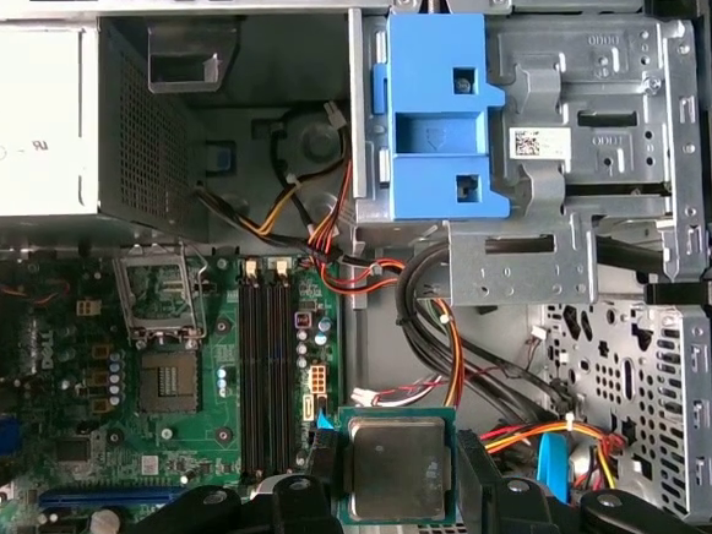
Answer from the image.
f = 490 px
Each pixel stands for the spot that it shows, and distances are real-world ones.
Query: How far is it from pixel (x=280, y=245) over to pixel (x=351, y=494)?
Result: 21cm
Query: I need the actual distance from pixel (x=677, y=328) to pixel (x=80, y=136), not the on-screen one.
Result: 27cm
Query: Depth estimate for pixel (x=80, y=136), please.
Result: 20cm
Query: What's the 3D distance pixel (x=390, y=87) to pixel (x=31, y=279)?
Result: 29cm
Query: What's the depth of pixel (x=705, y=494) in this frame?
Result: 19cm
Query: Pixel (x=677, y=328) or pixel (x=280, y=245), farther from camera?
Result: pixel (x=280, y=245)
